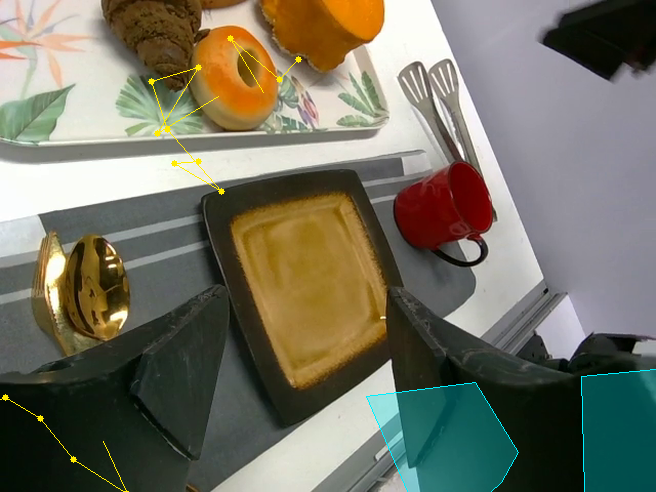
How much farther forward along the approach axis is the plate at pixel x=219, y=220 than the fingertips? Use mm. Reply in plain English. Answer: Something like 137mm.
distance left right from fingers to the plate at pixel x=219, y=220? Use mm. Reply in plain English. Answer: 75mm to the left, roughly.
